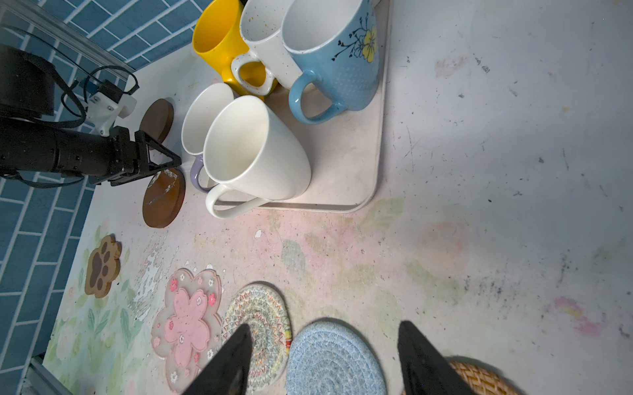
Input: what is distance of the point at (411, 195) to the camera
Report lengths in centimetres.
Output: 22.9 cm
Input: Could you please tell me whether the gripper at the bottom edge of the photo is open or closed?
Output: It is open.
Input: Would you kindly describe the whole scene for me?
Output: Several mugs in yellow, white and light blue are gathered on and around a pale tray on a worn, paint-marked table. Coasters of different shapes and colours lie along the left and bottom of the view. A black robotic arm with a gripper reaches in from the left, in front of a blue surface with a white brick-like pattern.
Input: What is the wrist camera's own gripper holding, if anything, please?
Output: Nothing.
